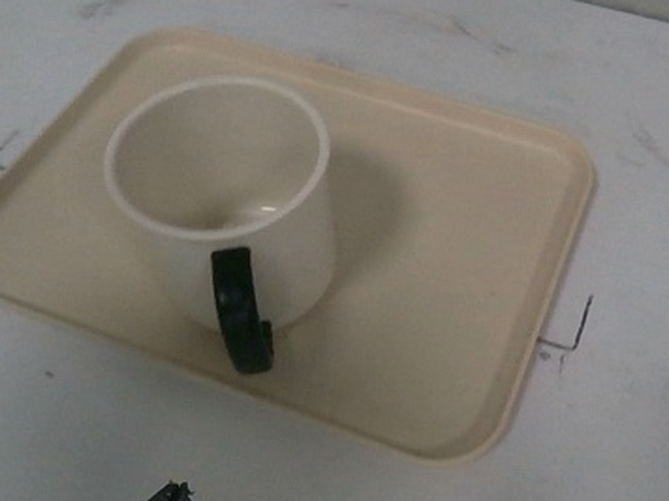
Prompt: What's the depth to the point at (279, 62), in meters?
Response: 0.491 m

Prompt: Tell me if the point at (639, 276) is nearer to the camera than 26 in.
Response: Yes

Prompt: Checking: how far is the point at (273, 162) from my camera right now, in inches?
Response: 15.5 in

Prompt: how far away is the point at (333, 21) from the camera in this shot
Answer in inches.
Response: 20.6 in

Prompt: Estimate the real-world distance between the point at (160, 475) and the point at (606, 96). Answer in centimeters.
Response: 34.4 cm

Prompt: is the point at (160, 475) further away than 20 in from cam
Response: No

